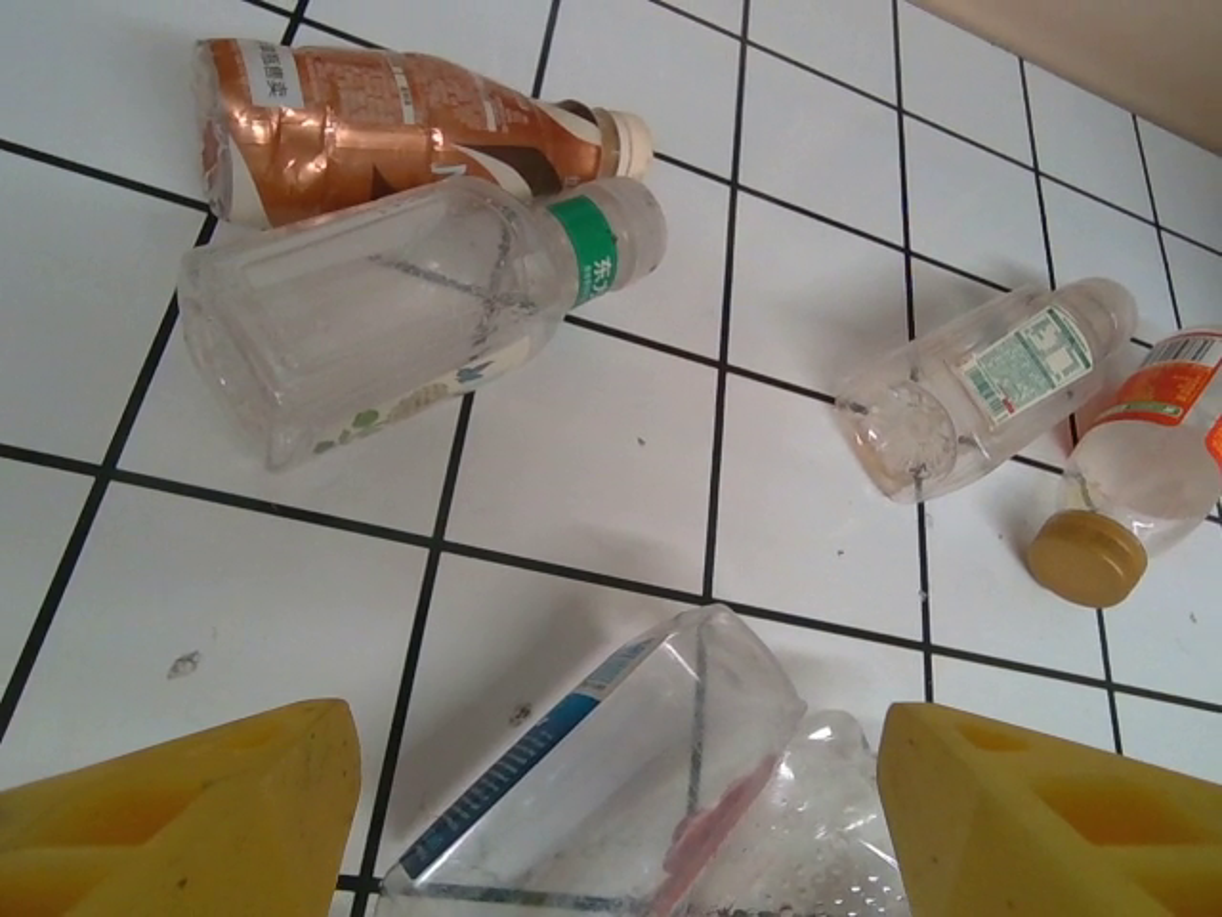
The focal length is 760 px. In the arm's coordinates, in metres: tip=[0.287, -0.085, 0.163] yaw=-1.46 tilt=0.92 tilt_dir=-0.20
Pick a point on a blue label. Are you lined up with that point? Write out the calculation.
Blue label: at (505, 782)
Where the gripper would land if lowered straight down: (424, 762)
Offset right in the picture ≈ 0.014 m
Offset up in the picture ≈ -0.006 m
Picture right, in the arm's axes = (cos(yaw), sin(yaw)) = (cos(-1.46), sin(-1.46)) = (0.111, -0.994)
Picture up, in the arm's axes = (-sin(yaw), cos(yaw)) = (0.994, 0.111)
Move = offset right * picture right + offset up * picture up = 0.014 * (0.111, -0.994) + (-0.006) * (0.994, 0.111) = (-0.004, -0.015) m
Goal = tip + move = (0.287, -0.085) + (-0.004, -0.015) = (0.283, -0.100) m
Length of the move = sqrt((-0.004)^2 + (-0.015)^2) = 0.016 m
Lined up (within 0.02 m)? 0.016 < 0.02, so yes
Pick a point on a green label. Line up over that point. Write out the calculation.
Green label: at (589, 247)
Where the gripper would land if lowered straight down: (424, 762)
Offset right in the picture ≈ 0.032 m
Offset up in the picture ≈ 0.163 m
Picture right, in the arm's axes = (cos(yaw), sin(yaw)) = (cos(-1.46), sin(-1.46)) = (0.111, -0.994)
Picture up, in the arm's axes = (-sin(yaw), cos(yaw)) = (0.994, 0.111)
Move = offset right * picture right + offset up * picture up = 0.032 * (0.111, -0.994) + 0.163 * (0.994, 0.111) = (0.166, -0.014) m
Goal = tip + move = (0.287, -0.085) + (0.166, -0.014) = (0.453, -0.099) m
Length of the move = sqrt(0.166^2 + (-0.014)^2) = 0.167 m
Lined up to begin with (within 0.02 m)? 0.167 >= 0.02, so no
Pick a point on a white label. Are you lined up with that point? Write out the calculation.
White label: at (984, 383)
Where the gripper would land if lowered straight down: (424, 762)
Offset right in the picture ≈ 0.185 m
Offset up in the picture ≈ 0.133 m
Picture right, in the arm's axes = (cos(yaw), sin(yaw)) = (cos(-1.46), sin(-1.46)) = (0.111, -0.994)
Picture up, in the arm's axes = (-sin(yaw), cos(yaw)) = (0.994, 0.111)
Move = offset right * picture right + offset up * picture up = 0.185 * (0.111, -0.994) + 0.133 * (0.994, 0.111) = (0.153, -0.169) m
Goal = tip + move = (0.287, -0.085) + (0.153, -0.169) = (0.440, -0.254) m
Length of the move = sqrt(0.153^2 + (-0.169)^2) = 0.228 m
Lined up (within 0.02 m)? 0.228 >= 0.02, so no
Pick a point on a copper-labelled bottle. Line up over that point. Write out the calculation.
Copper-labelled bottle: at (384, 125)
Where the gripper would land if lowered straight down: (424, 762)
Offset right in the picture ≈ -0.039 m
Offset up in the picture ≈ 0.179 m
Picture right, in the arm's axes = (cos(yaw), sin(yaw)) = (cos(-1.46), sin(-1.46)) = (0.111, -0.994)
Picture up, in the arm's axes = (-sin(yaw), cos(yaw)) = (0.994, 0.111)
Move = offset right * picture right + offset up * picture up = -0.039 * (0.111, -0.994) + 0.179 * (0.994, 0.111) = (0.174, 0.059) m
Goal = tip + move = (0.287, -0.085) + (0.174, 0.059) = (0.461, -0.026) m
Length of the move = sqrt(0.174^2 + 0.059^2) = 0.184 m
Lined up to begin with (within 0.02 m)? 0.184 >= 0.02, so no
